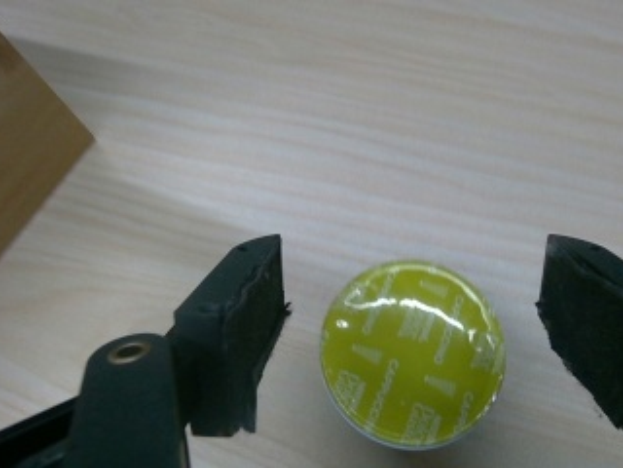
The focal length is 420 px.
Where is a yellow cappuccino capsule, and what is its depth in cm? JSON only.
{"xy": [411, 334], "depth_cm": 12.0}
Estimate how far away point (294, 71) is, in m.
0.23
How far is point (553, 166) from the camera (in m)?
0.19
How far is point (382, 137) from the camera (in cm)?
20.5
